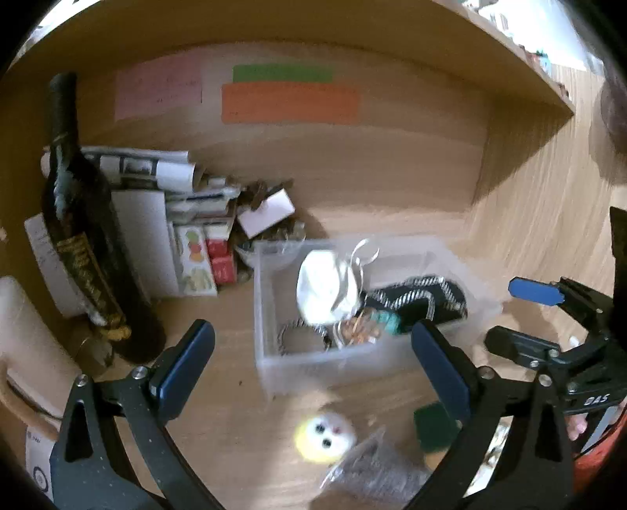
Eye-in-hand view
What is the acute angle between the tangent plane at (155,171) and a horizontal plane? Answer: 87°.
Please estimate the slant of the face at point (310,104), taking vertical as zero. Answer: 0°.
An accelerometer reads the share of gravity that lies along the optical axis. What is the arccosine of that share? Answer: 56°.
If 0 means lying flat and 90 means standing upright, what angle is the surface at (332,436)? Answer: 8°.
